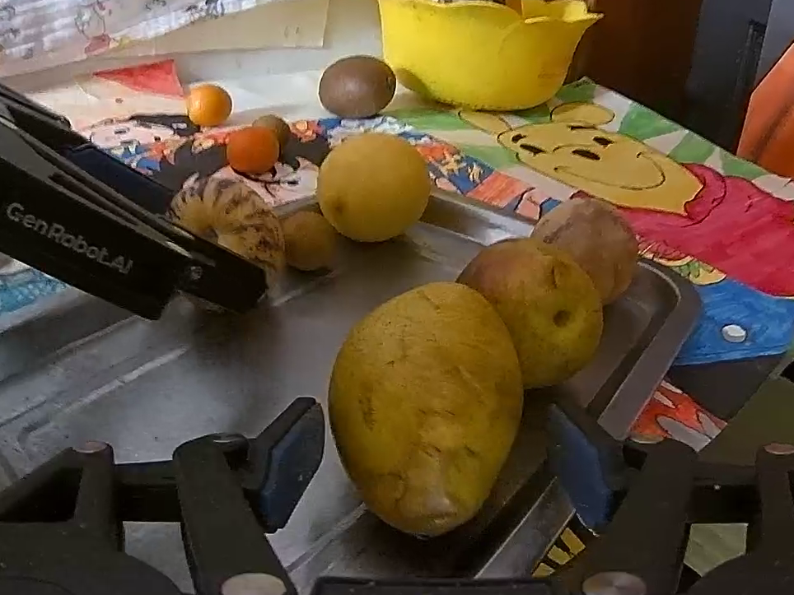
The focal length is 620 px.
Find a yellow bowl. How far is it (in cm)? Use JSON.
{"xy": [471, 54], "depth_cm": 47.2}
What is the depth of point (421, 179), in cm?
29.8
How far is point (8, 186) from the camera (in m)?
0.11
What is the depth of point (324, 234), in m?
0.28
